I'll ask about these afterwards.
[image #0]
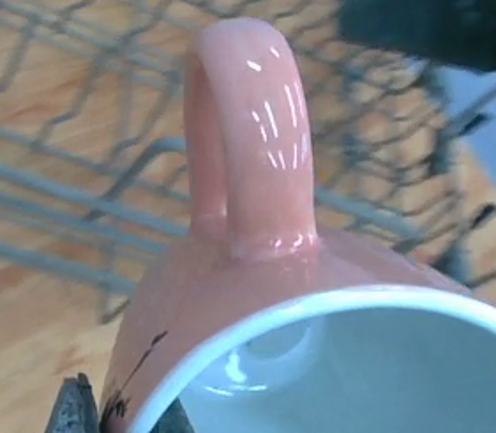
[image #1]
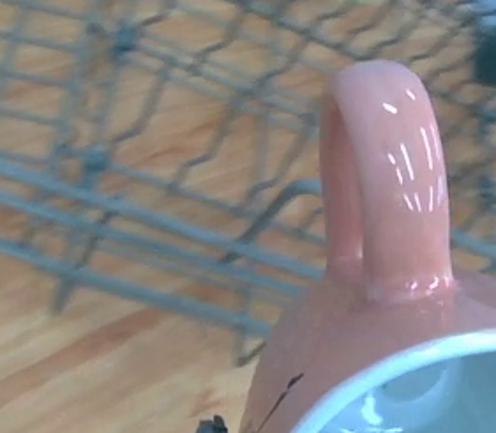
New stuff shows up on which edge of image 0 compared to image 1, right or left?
right
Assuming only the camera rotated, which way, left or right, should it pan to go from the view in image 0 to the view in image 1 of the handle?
left
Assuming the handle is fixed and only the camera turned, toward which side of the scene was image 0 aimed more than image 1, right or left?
right
